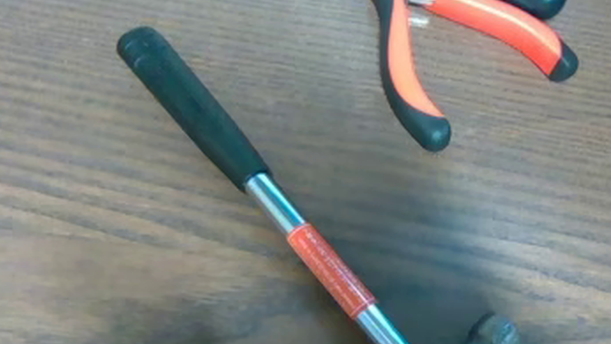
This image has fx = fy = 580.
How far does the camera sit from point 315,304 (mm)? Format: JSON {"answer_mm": 185}
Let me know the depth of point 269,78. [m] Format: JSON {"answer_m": 0.231}
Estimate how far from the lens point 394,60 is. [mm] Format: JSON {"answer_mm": 224}
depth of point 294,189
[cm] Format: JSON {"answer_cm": 20.7}
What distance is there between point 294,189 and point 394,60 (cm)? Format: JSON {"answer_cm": 6.5}
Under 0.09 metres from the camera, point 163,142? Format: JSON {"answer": false}
